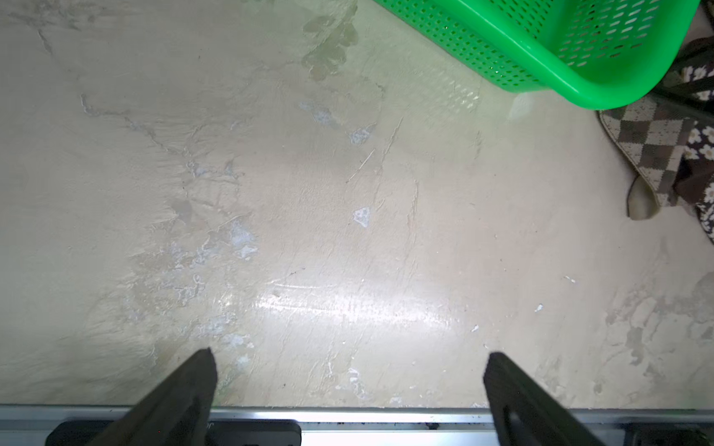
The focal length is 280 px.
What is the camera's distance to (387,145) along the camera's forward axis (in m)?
0.26

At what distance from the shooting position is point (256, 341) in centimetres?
25.9

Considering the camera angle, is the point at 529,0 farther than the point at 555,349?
No

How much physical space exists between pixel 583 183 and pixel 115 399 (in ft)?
1.61

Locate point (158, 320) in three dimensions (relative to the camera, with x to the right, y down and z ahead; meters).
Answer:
(-0.167, 0.077, 0.242)

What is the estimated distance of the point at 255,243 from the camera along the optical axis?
0.819 feet

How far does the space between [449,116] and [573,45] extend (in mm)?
129

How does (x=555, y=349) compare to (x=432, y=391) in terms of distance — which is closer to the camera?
(x=432, y=391)

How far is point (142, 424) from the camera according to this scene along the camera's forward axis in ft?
0.23

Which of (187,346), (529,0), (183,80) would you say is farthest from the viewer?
(529,0)

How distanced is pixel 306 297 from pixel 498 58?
0.25 m

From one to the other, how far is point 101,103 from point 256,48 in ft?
0.41

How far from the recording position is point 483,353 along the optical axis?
1.006 ft

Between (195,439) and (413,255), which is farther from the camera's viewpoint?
(413,255)

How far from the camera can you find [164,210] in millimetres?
233

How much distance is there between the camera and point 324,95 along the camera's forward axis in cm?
24.7

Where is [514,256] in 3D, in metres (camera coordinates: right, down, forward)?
(0.169, 0.033, 0.302)

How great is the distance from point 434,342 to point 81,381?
308mm

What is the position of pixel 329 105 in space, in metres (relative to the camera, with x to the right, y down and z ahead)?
(-0.025, -0.100, 0.249)

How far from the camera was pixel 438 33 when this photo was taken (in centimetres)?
23.3

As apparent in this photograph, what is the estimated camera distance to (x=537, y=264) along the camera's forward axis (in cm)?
30.8

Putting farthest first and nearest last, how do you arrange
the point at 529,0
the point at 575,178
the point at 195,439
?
the point at 575,178
the point at 529,0
the point at 195,439

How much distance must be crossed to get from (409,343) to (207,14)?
1.087ft
